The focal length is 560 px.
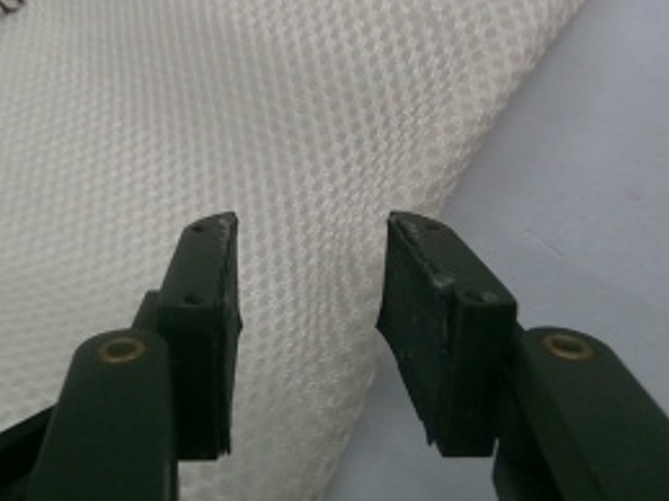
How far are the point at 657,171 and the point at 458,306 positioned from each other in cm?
9.7

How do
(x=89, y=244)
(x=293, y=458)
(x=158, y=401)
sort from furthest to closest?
(x=89, y=244), (x=293, y=458), (x=158, y=401)

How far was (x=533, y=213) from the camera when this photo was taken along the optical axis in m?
0.143

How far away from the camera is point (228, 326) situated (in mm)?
79

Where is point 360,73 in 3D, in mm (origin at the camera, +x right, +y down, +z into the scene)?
(7, -48, 151)

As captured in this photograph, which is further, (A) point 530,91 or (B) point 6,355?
(A) point 530,91

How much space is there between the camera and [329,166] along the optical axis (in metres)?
0.143

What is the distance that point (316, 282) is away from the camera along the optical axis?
122 millimetres

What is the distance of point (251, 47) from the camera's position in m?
0.163

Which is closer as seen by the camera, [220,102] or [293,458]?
[293,458]

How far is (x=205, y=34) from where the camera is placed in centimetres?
16.9

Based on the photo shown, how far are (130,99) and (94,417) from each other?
0.134m

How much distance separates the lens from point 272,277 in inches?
4.97

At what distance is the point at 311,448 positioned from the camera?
10.2cm

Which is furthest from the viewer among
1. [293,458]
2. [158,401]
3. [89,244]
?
[89,244]

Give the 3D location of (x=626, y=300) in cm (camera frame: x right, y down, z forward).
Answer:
(6.4, 1.1, 13.1)

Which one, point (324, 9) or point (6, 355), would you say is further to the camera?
point (324, 9)

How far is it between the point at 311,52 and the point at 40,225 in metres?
0.092

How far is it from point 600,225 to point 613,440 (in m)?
0.090

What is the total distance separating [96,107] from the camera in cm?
17.0

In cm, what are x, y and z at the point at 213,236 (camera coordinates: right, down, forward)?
(-2.0, -0.2, 9.2)

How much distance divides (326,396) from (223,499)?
0.085ft
